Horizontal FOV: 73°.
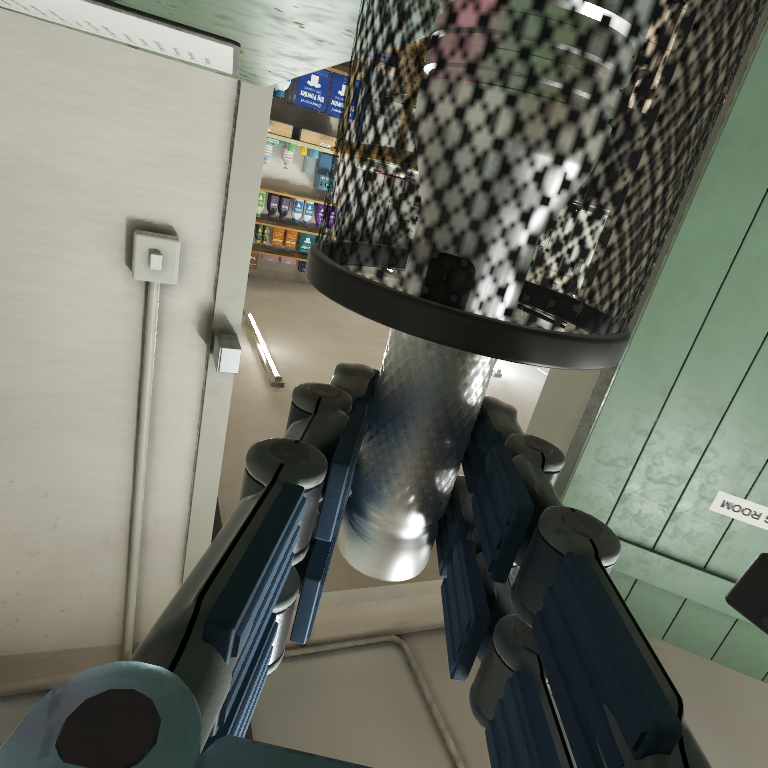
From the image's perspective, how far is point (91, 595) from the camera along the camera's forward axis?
1155mm

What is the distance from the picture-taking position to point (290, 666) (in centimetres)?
142.4

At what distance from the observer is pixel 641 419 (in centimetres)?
135.7

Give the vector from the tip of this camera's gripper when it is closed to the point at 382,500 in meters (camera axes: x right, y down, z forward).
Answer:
(-0.007, 0.005, -0.002)

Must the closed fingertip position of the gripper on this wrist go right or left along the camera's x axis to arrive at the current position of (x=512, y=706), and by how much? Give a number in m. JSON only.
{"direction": "right", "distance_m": 0.017}

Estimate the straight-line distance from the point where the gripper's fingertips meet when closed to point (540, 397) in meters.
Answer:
1.552

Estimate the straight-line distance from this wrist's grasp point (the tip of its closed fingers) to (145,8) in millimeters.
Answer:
431

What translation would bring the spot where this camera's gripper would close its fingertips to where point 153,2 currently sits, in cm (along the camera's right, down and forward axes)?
(-16.6, -29.2, 21.2)

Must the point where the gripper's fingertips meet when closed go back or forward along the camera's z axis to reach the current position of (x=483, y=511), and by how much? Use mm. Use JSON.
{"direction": "back", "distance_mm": 25}

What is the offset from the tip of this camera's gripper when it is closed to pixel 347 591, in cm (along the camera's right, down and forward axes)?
(-10.7, 54.5, 128.2)

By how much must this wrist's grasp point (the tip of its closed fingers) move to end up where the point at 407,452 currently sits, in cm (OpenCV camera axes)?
(0.0, -0.9, -0.9)

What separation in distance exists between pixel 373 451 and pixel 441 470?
1.9 centimetres

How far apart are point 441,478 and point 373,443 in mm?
21

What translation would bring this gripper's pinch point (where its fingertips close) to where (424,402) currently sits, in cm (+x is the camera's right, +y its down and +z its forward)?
(0.4, -2.3, -1.5)

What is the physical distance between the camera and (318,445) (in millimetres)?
106

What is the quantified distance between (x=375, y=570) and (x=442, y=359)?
0.068 metres

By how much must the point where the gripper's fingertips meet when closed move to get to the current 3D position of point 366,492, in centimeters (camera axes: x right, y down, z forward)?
(-1.1, 0.3, 0.0)

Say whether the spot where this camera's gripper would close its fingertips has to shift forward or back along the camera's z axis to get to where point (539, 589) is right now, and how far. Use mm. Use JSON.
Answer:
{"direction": "back", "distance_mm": 51}

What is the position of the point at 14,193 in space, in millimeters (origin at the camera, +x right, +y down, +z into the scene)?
(-570, -294, 798)

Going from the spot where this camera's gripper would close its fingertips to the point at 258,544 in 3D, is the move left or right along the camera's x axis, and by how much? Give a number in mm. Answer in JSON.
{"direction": "left", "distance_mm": 24}
